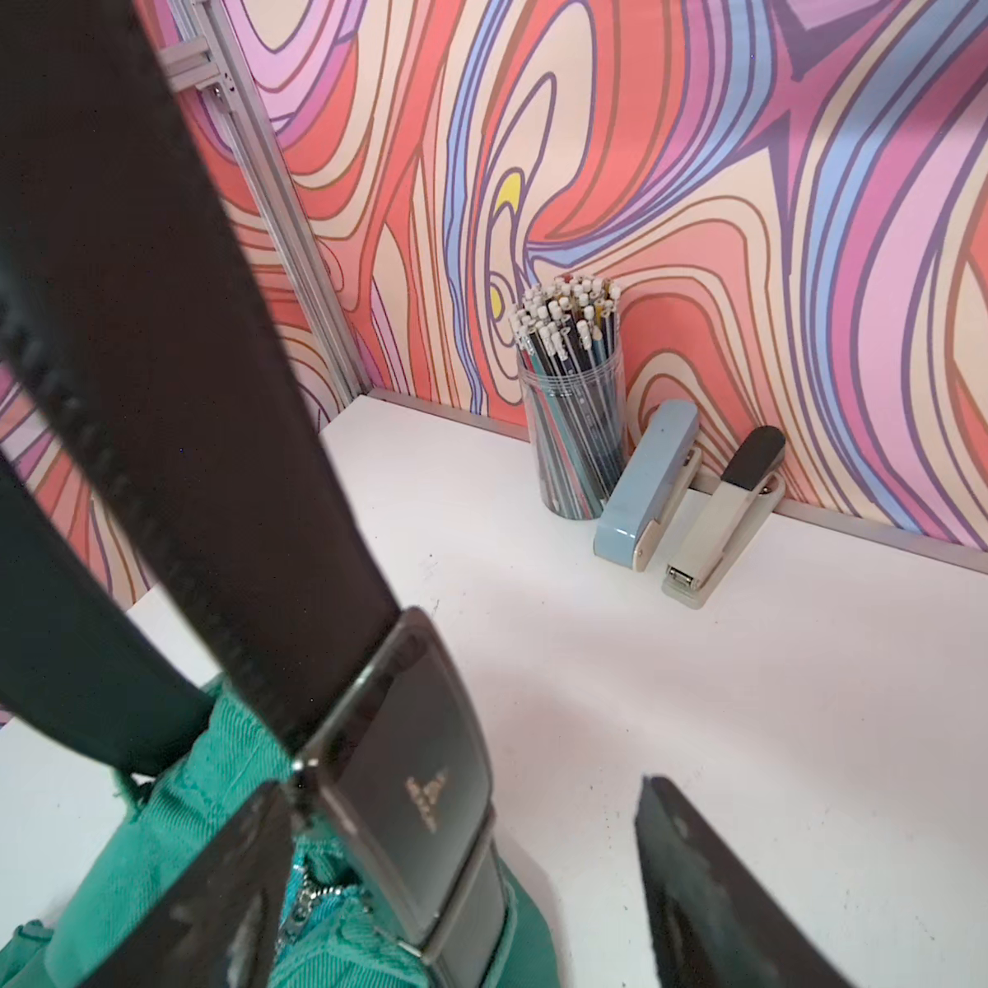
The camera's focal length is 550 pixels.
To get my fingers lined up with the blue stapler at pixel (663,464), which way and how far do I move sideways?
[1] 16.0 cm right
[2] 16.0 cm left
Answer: [1] 16.0 cm right
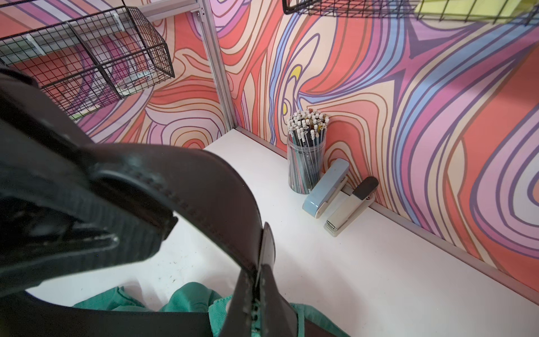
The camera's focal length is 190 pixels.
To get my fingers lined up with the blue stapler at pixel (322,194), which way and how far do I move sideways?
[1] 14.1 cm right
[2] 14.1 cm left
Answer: [1] 14.1 cm right
